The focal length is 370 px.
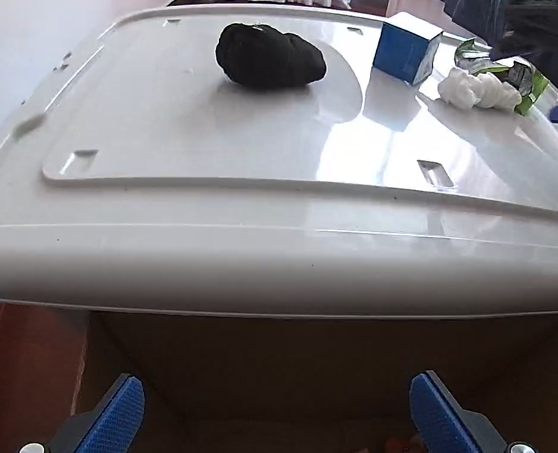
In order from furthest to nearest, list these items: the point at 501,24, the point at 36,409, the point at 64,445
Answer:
the point at 501,24 → the point at 36,409 → the point at 64,445

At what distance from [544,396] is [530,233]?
0.534 ft

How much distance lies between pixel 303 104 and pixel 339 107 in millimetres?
28

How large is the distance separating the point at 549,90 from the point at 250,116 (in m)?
0.476

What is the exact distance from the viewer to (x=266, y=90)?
0.281 m

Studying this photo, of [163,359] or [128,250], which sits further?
[163,359]

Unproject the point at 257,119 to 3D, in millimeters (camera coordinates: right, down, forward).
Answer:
(-15, -75, 249)

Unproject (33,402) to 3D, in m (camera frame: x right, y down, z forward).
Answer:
(-0.370, 0.246, 0.408)

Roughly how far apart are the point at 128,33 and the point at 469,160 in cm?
39.5

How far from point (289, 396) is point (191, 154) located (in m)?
0.243

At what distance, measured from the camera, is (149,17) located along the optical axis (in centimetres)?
42.0

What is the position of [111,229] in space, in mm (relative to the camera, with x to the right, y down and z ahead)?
(-80, -1, 164)

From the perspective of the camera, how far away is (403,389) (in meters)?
0.323

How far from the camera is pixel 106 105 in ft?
0.841

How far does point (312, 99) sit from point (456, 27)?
33.74 inches

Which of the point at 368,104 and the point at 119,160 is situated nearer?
the point at 119,160

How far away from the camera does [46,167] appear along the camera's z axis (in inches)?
7.96

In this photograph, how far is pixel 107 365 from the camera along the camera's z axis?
0.204 m

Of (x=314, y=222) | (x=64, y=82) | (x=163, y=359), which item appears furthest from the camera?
(x=64, y=82)

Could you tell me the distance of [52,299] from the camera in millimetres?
156

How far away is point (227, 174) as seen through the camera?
0.671 ft

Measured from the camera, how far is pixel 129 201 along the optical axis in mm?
188

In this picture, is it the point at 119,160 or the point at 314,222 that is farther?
the point at 119,160
